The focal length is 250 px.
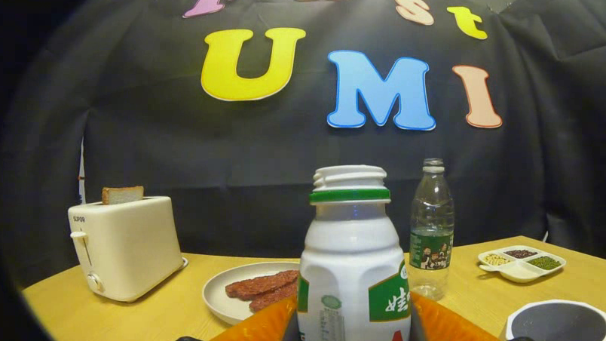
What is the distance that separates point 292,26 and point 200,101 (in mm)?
403

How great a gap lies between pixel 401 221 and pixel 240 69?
0.712 m

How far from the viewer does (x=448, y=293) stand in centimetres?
26.5

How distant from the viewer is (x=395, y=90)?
0.694m

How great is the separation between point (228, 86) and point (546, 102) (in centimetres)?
118.1

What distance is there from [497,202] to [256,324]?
2.990 feet

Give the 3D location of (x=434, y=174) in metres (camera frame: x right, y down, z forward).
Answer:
(0.168, 0.003, 0.287)

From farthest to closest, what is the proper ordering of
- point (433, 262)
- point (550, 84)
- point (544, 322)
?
point (550, 84)
point (433, 262)
point (544, 322)

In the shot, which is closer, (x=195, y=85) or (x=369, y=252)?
(x=369, y=252)

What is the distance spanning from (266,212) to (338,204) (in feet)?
1.869

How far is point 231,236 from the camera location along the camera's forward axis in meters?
0.641

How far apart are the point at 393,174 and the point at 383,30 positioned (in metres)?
0.592

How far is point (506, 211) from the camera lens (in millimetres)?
670

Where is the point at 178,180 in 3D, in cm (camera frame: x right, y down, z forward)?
(-36.2, 2.1, 64.7)

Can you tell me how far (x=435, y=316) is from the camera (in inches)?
3.36

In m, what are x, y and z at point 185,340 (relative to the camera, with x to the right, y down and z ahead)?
(-0.054, 0.072, 0.067)

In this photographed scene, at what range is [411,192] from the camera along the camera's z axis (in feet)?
2.191

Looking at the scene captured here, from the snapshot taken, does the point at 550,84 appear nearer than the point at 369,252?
No

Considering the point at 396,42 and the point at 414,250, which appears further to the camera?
the point at 396,42

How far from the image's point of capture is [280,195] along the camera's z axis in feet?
2.146

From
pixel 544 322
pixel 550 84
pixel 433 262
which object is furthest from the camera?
pixel 550 84

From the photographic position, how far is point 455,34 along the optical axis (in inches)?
28.65

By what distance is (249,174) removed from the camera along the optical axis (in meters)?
0.656
